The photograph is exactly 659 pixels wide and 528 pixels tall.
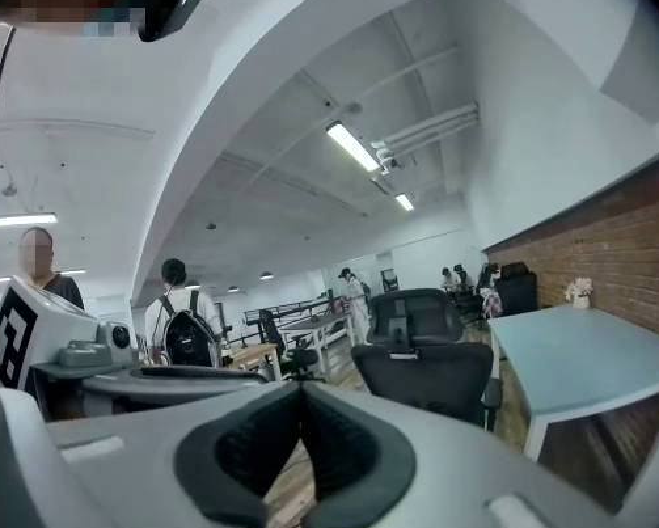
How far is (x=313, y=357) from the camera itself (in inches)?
102.81

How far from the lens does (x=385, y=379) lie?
716mm

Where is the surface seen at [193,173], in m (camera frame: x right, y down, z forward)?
(-0.857, -0.616, 1.057)

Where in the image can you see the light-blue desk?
(583, 342)

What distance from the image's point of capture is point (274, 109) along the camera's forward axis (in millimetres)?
1705

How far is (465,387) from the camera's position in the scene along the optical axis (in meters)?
0.562

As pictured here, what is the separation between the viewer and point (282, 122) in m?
1.906

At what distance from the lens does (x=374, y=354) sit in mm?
725

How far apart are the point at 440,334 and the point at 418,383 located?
8.42 inches

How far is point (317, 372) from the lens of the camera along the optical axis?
2.821m

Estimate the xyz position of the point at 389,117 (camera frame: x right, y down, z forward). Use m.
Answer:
(0.794, -1.841, 2.221)

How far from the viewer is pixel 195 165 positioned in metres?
1.011

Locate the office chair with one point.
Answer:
(423, 376)

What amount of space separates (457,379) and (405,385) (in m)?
0.198
